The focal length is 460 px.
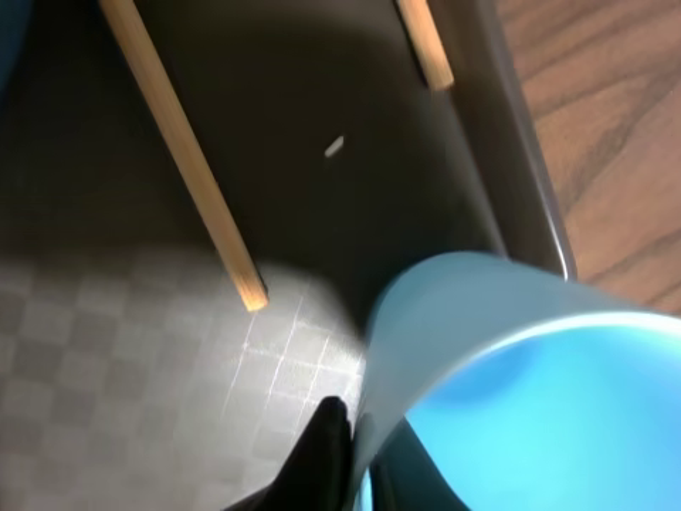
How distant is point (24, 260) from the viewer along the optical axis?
0.420 feet

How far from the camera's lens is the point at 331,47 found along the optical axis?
128 millimetres

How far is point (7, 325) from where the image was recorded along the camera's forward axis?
13.1 centimetres

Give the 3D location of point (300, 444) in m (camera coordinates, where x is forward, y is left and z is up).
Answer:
(0.071, 0.006, -0.029)

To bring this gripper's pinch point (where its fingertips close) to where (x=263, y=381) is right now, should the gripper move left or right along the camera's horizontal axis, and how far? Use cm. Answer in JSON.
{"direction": "left", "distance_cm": 2.7}

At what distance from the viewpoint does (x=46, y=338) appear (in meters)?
0.134

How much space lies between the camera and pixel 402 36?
13.0 cm

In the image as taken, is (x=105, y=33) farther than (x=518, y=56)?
No

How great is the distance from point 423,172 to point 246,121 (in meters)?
0.054

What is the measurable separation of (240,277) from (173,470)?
0.070 m

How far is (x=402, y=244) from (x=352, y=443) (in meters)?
0.077

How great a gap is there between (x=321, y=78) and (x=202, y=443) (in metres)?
0.119

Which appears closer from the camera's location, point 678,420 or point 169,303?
point 678,420

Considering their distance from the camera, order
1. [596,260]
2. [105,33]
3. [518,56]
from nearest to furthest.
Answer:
[105,33], [518,56], [596,260]

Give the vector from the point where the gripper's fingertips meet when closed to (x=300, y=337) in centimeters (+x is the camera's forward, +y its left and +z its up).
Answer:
(5.2, 1.5, 0.8)

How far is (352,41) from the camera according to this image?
12.8 centimetres

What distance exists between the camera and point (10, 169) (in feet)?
0.401

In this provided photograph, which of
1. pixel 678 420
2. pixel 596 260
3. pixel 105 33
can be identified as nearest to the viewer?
pixel 678 420

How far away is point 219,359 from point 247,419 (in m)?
0.023

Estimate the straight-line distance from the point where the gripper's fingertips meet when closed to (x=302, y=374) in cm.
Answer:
5.7

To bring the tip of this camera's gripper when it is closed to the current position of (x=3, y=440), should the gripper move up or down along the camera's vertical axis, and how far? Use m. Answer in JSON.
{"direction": "down", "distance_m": 0.021}

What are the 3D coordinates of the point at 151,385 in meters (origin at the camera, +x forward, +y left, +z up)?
(0.143, 0.058, -0.040)

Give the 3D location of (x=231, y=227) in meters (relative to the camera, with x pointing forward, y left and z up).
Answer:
(0.133, 0.031, 0.008)

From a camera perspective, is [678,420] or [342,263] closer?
[678,420]

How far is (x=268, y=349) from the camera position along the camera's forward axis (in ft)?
0.481

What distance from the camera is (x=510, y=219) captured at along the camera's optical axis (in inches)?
5.90
